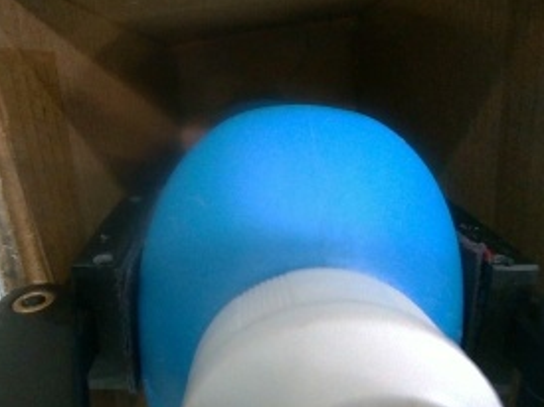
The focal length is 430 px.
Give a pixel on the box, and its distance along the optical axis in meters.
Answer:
[68, 151], 0.089 meters

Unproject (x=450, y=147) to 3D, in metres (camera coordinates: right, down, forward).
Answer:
(0.047, -0.015, 0.118)

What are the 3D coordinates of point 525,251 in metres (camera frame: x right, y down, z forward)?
(0.043, 0.008, 0.077)

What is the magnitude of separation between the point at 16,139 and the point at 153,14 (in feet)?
0.24

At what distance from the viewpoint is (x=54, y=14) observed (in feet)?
0.28

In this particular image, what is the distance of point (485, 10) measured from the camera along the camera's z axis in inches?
3.67

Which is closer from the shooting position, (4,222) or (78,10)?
(4,222)

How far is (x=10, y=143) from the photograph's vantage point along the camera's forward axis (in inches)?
2.69

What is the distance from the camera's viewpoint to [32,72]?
3.03 inches

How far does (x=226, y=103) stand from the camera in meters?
0.21

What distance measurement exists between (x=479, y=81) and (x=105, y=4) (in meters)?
0.09

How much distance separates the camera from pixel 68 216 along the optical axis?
0.07m

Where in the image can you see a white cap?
[335,358]

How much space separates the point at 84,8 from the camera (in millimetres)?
101

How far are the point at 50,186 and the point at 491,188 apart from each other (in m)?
0.09

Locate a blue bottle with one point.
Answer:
[293, 240]

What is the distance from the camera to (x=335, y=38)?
0.21 m

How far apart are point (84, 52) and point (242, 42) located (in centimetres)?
11.9

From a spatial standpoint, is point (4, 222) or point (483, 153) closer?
point (4, 222)
